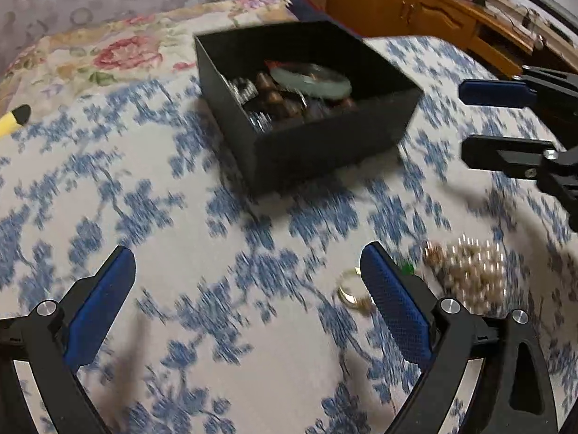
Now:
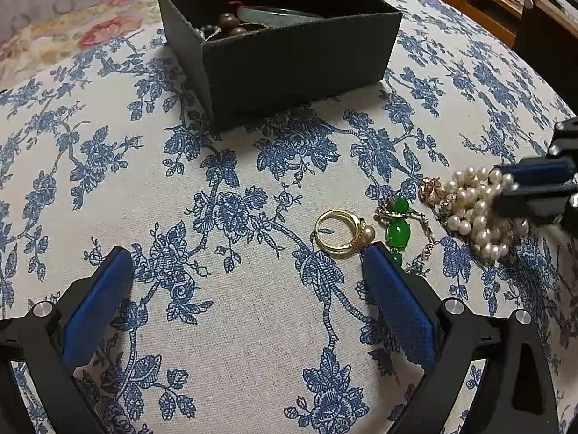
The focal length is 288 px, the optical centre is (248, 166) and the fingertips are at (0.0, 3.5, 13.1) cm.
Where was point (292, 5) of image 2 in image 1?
[320, 61]
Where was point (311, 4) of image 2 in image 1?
[338, 65]
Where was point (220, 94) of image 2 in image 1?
[264, 171]
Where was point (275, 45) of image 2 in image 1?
[316, 131]
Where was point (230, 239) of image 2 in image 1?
[267, 294]
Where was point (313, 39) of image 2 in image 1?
[347, 123]
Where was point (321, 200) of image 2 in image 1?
[342, 263]
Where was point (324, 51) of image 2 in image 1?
[354, 131]
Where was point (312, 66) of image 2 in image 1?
[342, 143]
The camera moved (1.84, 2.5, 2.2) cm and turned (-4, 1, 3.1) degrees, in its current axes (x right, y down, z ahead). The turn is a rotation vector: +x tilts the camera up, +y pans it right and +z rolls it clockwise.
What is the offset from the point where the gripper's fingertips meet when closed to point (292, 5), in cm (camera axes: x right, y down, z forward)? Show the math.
Match in image 1: (320, 61)
Lens distortion: too large to triangulate
Depth by eye: about 23.4 cm
Right of the camera: about 4.1 cm
Down from the camera: about -14.8 cm
Offset = (right, down, depth) - fingertips = (4.1, -14.8, 23.4) - (0.0, 3.5, 13.1) = (4.1, -18.3, 10.3) cm
Between the fingers? no
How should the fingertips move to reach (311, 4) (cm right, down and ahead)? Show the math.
Match in image 1: (338, 65)
Lens distortion: too large to triangulate
Depth by eye: about 21.8 cm
Right of the camera: about 5.5 cm
Down from the camera: about -14.1 cm
Offset = (right, down, depth) - fingertips = (5.5, -14.1, 21.8) - (0.0, 3.5, 13.1) = (5.5, -17.6, 8.7) cm
Between the fingers? no
